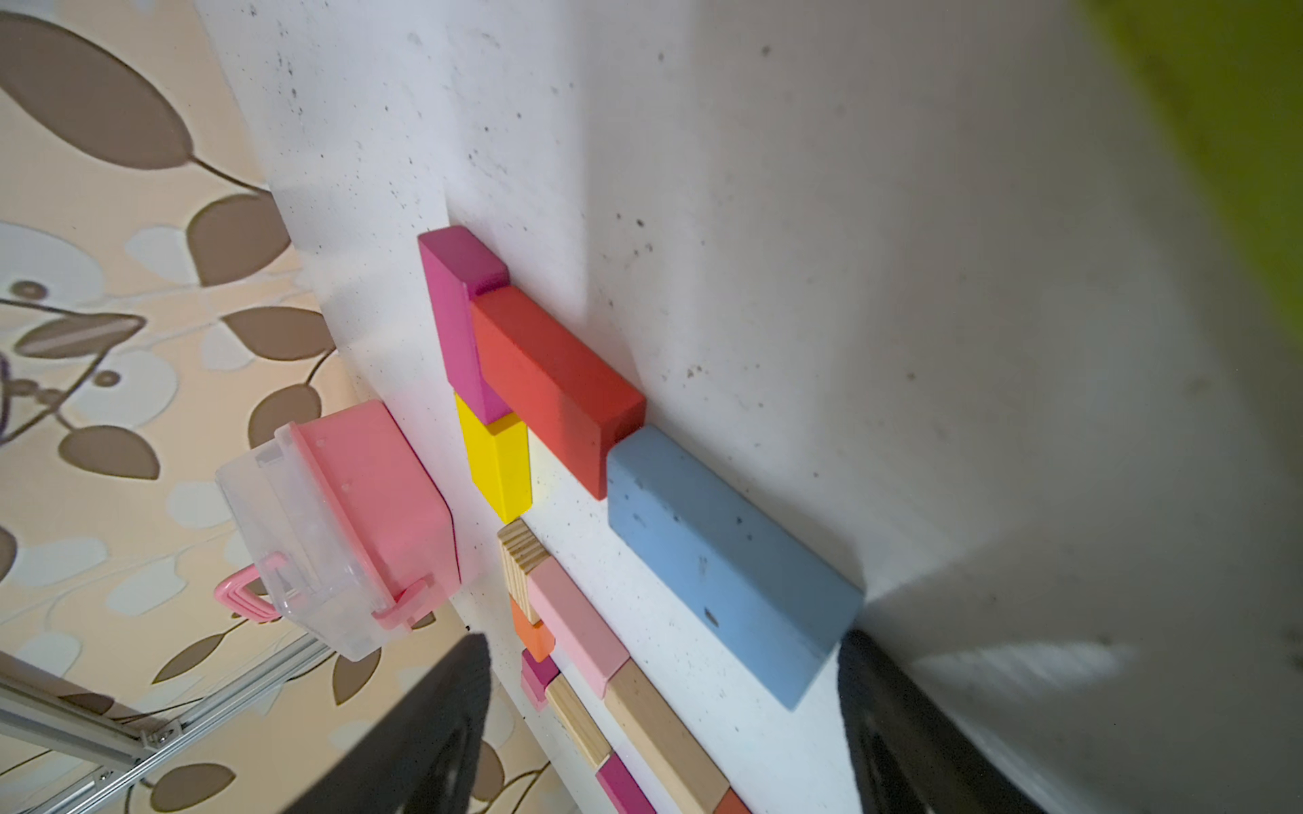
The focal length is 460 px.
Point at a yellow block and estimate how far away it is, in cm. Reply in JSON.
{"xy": [499, 442], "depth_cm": 17.8}
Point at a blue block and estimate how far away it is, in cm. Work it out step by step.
Position in the image: (767, 595)
Opposite edges: (607, 471), (829, 654)
Size in the image = sqrt((829 - 607)**2 + (654 - 471)**2) = 288 px
True size ~ 5.8 cm
Depth = focal length * true size / size in the image = 460 * 5.8 / 288 = 9.3 cm
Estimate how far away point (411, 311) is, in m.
0.238
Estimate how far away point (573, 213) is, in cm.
10.7
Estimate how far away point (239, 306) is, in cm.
49.1
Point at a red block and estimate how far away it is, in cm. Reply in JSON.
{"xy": [577, 402], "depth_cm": 11.1}
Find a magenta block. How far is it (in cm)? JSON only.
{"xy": [463, 269], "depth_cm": 13.6}
